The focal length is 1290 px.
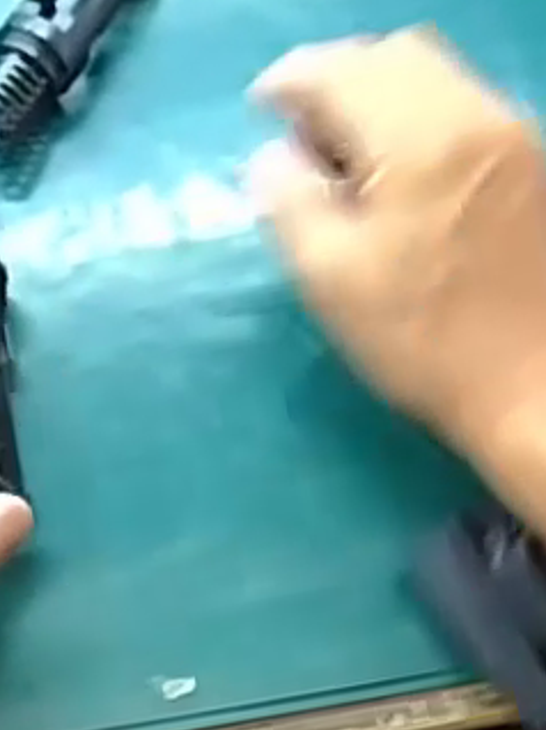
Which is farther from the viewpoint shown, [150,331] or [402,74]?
[150,331]

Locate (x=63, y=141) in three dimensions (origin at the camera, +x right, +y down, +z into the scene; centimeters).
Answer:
(-8.1, -8.6, 50.0)

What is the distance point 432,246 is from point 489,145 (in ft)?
0.104

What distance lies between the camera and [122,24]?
52.4cm

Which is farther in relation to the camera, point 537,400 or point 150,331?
point 150,331

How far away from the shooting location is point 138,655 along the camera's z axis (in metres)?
0.408

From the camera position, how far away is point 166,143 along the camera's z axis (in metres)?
0.493

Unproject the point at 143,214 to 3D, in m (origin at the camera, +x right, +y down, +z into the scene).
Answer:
(-0.048, -0.055, 0.479)

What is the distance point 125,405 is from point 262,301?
61mm

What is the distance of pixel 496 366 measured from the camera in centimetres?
35.7

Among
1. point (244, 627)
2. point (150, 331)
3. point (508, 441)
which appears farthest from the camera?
point (150, 331)

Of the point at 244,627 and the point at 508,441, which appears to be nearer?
the point at 508,441

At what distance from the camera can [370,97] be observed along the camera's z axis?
0.382 m

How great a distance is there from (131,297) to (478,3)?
0.605ft

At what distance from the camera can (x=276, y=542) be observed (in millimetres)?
424

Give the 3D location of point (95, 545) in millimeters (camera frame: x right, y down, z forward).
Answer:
(-60, 61, 428)

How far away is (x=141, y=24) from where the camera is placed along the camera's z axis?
20.63 inches

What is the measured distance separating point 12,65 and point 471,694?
0.273m

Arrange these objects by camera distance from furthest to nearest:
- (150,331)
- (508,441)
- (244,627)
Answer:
(150,331) > (244,627) > (508,441)

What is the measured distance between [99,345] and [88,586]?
0.288ft

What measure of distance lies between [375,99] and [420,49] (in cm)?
2.5

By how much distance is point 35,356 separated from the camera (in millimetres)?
456

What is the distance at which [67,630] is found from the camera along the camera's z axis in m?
0.414
